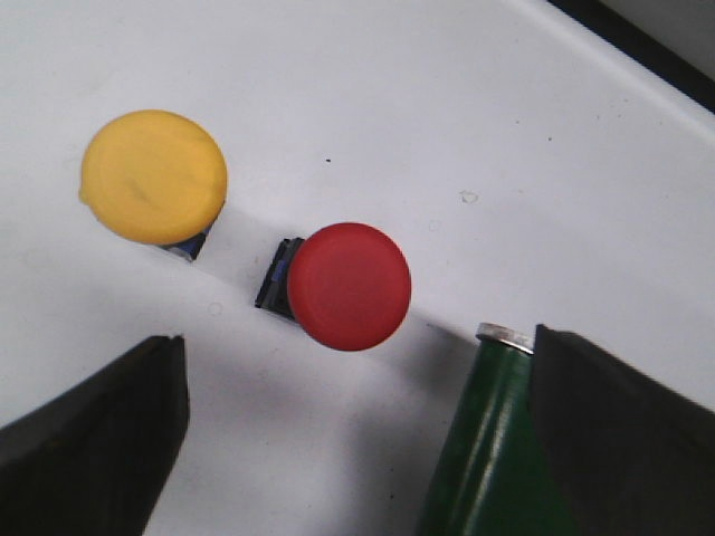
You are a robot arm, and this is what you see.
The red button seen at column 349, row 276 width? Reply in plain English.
The breadth of the red button seen at column 349, row 276 is about 3.7 centimeters.
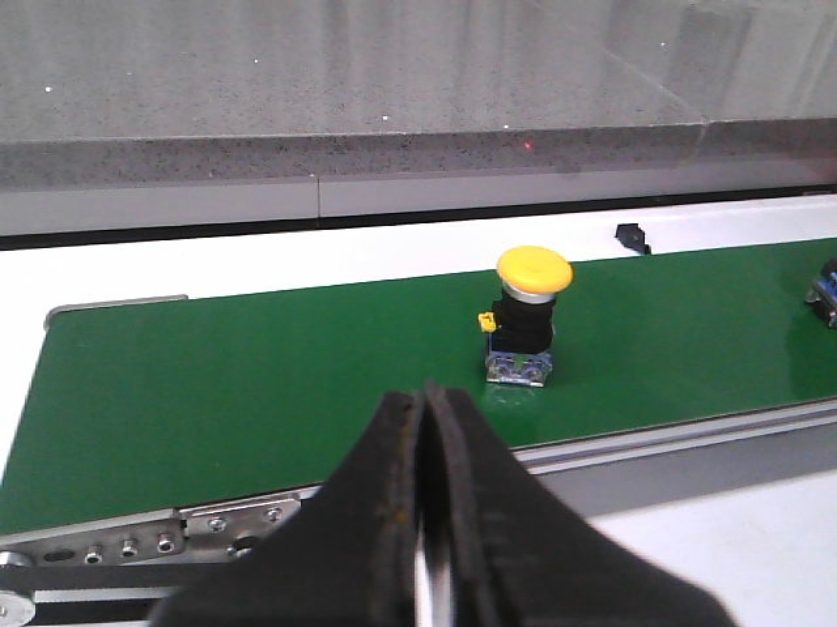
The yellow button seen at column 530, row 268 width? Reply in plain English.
The breadth of the yellow button seen at column 530, row 268 is about 3.8 centimeters.
